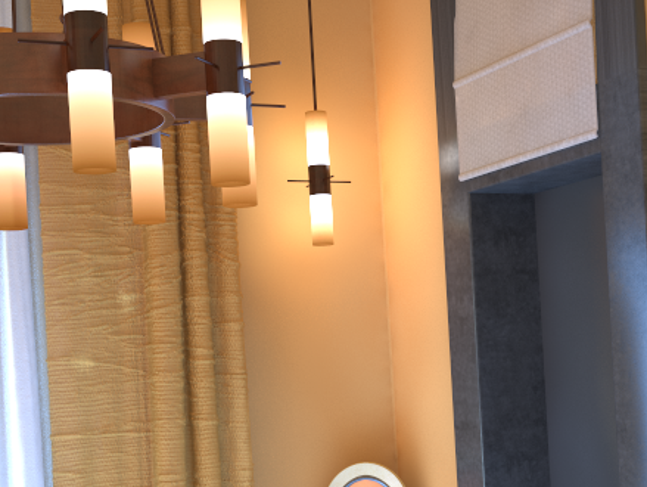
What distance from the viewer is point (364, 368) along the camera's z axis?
5.52 meters

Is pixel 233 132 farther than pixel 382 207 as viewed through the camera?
No

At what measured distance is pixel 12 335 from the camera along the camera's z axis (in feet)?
15.8

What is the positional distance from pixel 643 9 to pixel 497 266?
49.7 inches

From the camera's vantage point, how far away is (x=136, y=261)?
5.05 metres

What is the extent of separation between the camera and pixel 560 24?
4288mm

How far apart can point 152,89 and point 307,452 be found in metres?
2.62

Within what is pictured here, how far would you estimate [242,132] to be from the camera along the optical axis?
299 cm

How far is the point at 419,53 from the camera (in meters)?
5.32

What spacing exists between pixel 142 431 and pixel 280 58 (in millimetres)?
1654

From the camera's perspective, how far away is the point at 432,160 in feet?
17.1

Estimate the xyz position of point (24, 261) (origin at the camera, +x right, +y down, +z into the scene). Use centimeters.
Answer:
(-108, 7, 488)

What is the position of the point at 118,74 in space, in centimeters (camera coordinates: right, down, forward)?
(-45, -37, 299)

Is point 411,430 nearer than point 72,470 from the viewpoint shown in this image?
No

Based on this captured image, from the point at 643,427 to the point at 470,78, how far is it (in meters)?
1.55

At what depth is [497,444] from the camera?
4.81 metres

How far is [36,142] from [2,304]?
1.56m

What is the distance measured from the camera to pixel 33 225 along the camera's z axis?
4998mm

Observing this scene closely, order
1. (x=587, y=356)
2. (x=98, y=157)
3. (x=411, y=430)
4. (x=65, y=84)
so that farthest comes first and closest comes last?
(x=411, y=430) > (x=587, y=356) > (x=65, y=84) > (x=98, y=157)

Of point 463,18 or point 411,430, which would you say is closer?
point 463,18

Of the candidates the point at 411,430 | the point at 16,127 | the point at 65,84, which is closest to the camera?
the point at 65,84

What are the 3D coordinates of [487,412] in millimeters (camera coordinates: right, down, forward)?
(608, 626, 4808)

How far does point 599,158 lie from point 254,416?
1.88m
